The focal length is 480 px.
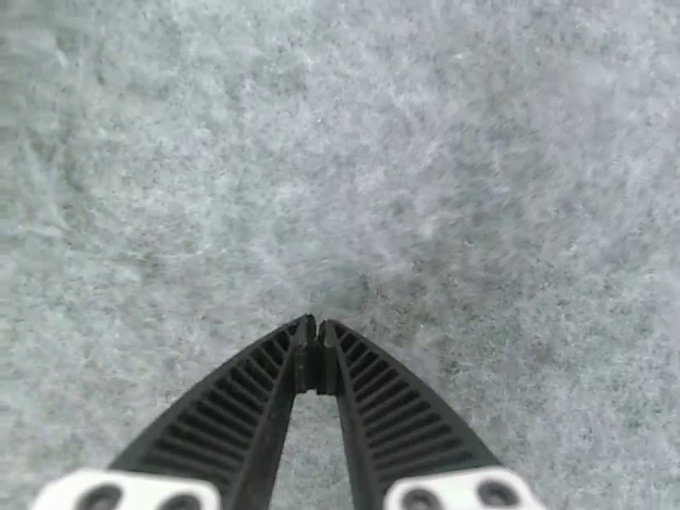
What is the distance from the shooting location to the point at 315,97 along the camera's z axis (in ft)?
0.54

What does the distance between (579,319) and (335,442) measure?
0.308 ft

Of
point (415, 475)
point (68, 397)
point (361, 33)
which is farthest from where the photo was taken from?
point (361, 33)

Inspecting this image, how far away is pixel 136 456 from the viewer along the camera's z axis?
8.1cm

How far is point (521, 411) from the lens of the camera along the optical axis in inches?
6.40

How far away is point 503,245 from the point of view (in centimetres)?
16.7

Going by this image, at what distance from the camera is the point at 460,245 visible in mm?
165

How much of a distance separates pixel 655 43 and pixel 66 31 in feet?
0.68

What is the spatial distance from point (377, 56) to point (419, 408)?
0.12 meters

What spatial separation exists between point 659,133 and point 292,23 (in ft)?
0.45

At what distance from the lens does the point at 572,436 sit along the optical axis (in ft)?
0.54

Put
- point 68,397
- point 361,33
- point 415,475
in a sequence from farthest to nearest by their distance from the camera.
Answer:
point 361,33 → point 68,397 → point 415,475

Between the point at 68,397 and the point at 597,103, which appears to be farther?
the point at 597,103

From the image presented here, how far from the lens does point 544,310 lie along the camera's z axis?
0.17 meters

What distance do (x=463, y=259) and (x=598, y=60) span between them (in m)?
0.09

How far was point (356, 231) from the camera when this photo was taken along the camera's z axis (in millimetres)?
161

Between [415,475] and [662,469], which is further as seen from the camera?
[662,469]

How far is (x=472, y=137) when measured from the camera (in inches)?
6.62

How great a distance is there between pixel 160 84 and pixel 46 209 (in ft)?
0.17

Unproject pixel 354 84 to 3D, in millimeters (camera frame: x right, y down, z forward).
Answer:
(6, -56, 165)

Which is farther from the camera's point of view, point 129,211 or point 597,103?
point 597,103

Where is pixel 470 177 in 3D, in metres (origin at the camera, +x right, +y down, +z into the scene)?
(0.047, -0.025, 0.167)

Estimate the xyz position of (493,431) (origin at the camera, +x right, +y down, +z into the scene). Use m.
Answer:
(0.053, 0.061, 0.161)
